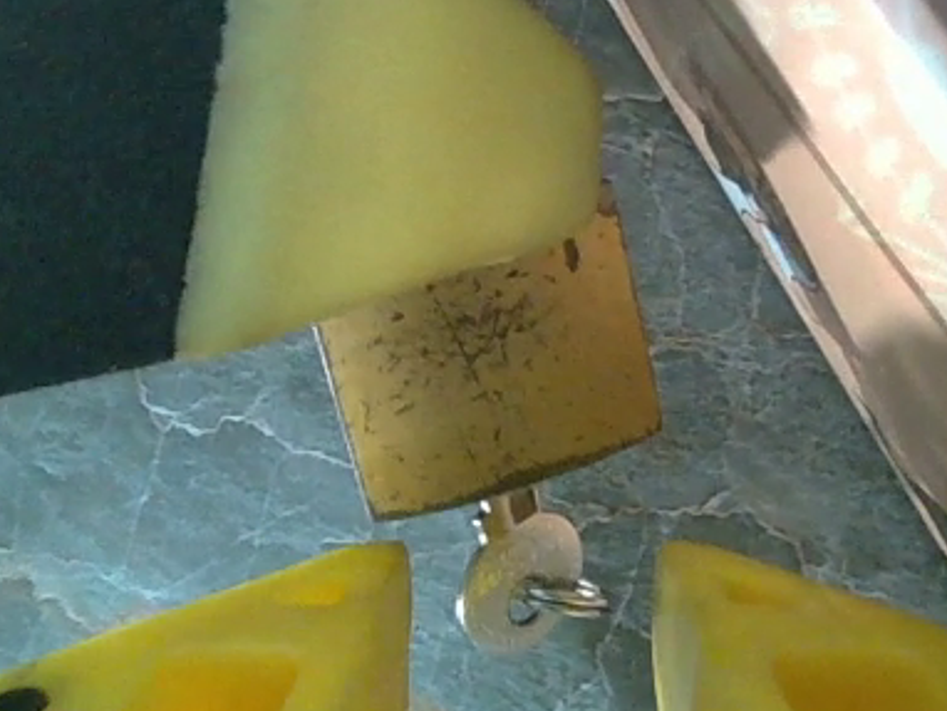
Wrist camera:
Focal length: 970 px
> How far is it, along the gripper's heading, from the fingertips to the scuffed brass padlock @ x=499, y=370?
0.5 centimeters.
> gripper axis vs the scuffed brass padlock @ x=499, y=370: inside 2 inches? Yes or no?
Yes.
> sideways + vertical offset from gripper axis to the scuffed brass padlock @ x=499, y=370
Left: 0.3 centimeters / up: 2.2 centimeters.
